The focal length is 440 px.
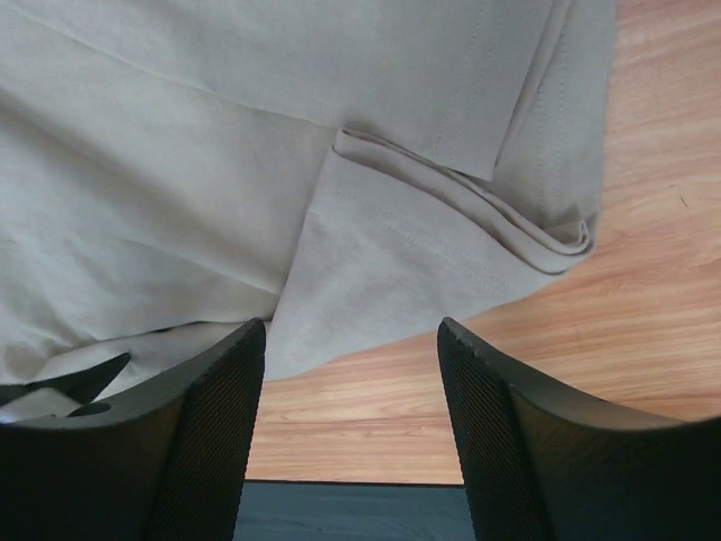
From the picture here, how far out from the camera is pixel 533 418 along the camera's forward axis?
0.238ft

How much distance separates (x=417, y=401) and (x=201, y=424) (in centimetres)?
19.1

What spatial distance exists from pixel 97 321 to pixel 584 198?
313 mm

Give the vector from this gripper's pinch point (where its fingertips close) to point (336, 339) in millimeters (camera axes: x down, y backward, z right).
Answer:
(20, -101, -10)

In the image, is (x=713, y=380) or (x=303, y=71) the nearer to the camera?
(x=303, y=71)

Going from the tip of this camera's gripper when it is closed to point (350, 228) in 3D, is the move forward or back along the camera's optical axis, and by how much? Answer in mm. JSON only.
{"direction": "forward", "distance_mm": 58}

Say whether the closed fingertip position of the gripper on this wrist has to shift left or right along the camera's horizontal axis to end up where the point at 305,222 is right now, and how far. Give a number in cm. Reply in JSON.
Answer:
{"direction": "left", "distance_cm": 2.3}

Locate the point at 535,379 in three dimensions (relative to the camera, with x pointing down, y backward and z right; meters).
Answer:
(0.024, -0.092, 0.038)

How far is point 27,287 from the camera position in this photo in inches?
12.16

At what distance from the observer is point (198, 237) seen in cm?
23.8

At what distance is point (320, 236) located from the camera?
215 millimetres

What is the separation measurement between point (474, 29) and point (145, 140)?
159 millimetres

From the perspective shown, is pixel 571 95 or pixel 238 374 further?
pixel 571 95

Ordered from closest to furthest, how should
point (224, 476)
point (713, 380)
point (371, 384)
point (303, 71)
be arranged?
1. point (224, 476)
2. point (303, 71)
3. point (713, 380)
4. point (371, 384)

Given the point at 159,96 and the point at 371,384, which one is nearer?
the point at 159,96

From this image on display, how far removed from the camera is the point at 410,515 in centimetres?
32.6

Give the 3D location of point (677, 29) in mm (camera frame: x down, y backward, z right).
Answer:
(-75, -136, 101)

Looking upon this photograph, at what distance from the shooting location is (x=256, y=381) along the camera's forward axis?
13.5cm

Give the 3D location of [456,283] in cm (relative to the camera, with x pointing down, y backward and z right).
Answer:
(0.7, -20.8, 4.8)

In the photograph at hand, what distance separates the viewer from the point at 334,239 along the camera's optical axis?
0.21 meters

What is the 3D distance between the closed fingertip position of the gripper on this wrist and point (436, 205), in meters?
0.07

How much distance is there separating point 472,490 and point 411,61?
144 mm

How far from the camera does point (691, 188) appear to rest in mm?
158

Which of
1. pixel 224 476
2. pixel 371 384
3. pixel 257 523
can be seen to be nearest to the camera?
pixel 224 476

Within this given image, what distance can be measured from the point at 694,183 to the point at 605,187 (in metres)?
0.03

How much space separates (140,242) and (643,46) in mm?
253

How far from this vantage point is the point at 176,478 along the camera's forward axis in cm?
7.6
